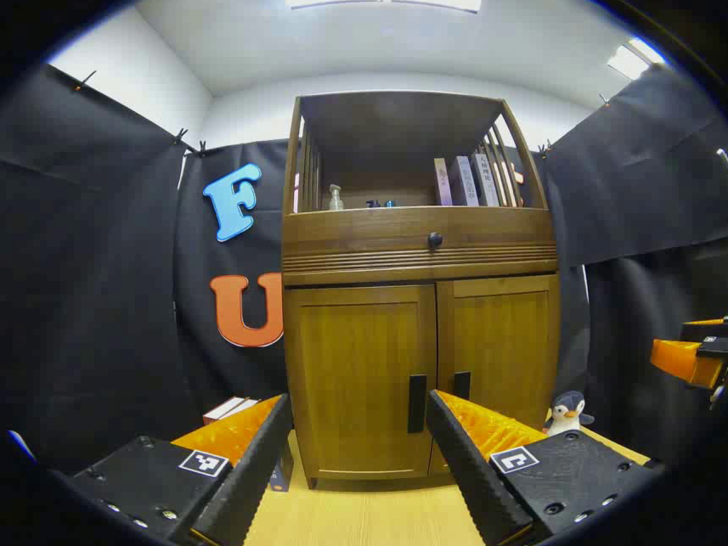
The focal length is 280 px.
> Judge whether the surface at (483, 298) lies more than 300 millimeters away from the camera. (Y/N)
Y
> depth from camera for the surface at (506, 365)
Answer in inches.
about 17.7 inches
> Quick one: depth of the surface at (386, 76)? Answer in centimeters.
about 136.4 centimeters
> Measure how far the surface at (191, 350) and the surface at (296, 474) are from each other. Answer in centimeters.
about 65.7 centimeters
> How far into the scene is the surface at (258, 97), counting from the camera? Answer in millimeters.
about 1380 millimeters
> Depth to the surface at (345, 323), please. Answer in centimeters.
about 45.8 centimeters
